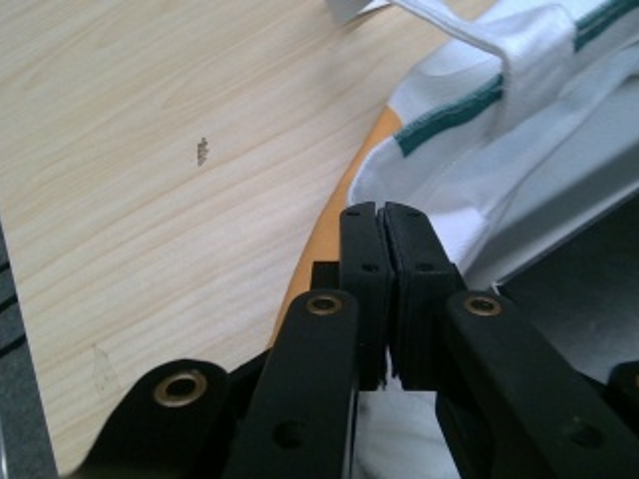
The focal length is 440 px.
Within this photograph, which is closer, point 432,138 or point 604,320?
point 604,320

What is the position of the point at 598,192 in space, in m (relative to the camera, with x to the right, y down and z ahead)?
(0.114, -0.019, 0.168)

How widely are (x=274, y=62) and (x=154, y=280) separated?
0.128 meters

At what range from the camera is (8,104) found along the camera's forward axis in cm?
27.0

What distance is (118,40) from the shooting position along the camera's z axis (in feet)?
0.877

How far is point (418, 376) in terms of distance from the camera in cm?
8.4

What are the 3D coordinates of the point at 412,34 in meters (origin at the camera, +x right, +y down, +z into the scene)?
(0.048, -0.105, 0.218)

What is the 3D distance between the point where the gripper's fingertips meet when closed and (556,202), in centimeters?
10.1

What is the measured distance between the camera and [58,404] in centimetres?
19.7

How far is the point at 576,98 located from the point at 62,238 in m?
0.248

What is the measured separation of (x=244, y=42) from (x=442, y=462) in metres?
0.225

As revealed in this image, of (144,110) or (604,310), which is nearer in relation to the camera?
(604,310)

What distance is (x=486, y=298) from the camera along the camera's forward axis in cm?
7.6

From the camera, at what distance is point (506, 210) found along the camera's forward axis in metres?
0.166

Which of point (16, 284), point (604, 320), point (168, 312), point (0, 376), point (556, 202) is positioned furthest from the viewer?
point (0, 376)

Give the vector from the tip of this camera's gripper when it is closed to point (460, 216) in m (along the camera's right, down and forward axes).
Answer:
(0.030, -0.010, 0.035)

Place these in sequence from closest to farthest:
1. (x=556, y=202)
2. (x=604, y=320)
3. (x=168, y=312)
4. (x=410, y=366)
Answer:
(x=410, y=366) < (x=604, y=320) < (x=556, y=202) < (x=168, y=312)

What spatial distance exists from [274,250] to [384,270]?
0.117 m

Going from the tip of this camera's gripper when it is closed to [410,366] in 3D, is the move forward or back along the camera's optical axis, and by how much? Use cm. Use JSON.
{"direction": "back", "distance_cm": 2.6}

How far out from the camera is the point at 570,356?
0.345 ft

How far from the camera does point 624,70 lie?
0.173 m

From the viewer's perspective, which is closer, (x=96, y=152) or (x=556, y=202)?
(x=556, y=202)

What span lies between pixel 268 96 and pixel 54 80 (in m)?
0.138

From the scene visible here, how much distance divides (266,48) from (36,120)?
14.0 centimetres

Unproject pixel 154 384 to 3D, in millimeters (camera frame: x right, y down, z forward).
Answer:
(-23, 20, 63)

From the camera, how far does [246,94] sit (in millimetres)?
230

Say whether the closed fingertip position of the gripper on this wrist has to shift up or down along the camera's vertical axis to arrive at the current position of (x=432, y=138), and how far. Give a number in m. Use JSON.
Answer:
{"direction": "up", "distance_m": 0.036}
